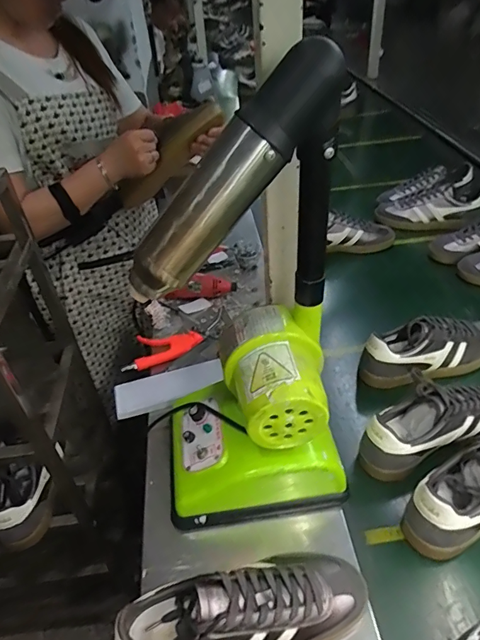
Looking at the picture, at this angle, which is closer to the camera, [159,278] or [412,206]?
[159,278]

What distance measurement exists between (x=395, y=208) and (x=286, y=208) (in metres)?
0.783

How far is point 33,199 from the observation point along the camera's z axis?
2.413ft

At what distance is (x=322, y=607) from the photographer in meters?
0.464

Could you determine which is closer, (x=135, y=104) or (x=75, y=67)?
(x=75, y=67)

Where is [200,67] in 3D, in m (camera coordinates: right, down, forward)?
(-0.174, -1.116, 1.971)

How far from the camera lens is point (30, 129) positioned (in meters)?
0.723

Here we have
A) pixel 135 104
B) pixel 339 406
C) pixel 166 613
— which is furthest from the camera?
pixel 135 104

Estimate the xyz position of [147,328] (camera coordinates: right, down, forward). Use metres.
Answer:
(-0.218, 0.020, 1.046)

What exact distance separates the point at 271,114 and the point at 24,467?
70.6 cm

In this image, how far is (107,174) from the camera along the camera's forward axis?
79.1cm

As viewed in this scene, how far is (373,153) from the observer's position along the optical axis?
5.410ft

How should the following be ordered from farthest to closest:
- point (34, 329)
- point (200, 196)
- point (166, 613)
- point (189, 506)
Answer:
1. point (34, 329)
2. point (189, 506)
3. point (166, 613)
4. point (200, 196)

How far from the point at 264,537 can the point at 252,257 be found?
1.920ft

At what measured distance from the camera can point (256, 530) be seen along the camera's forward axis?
2.118ft

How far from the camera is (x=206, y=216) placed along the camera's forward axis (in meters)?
0.410

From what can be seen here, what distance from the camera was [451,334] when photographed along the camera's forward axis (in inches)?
30.14

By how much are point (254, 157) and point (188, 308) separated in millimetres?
566

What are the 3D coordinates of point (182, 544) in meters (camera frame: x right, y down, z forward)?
(-0.079, 0.311, 0.617)

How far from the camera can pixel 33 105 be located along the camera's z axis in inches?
28.13

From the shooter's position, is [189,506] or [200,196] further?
[189,506]

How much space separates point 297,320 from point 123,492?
87.1cm

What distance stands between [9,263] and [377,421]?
1.783 feet
